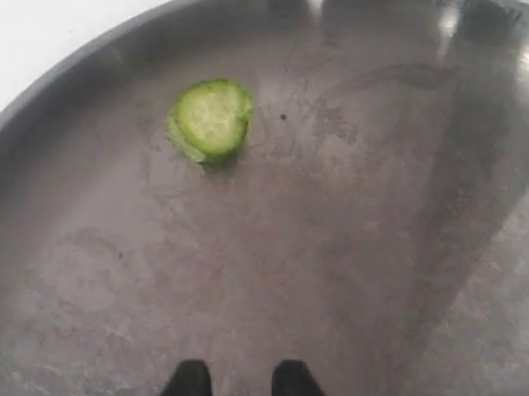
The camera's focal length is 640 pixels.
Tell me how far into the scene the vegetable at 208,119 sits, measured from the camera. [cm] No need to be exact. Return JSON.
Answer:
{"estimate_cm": 18}
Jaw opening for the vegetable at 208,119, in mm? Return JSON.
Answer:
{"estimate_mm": 26}
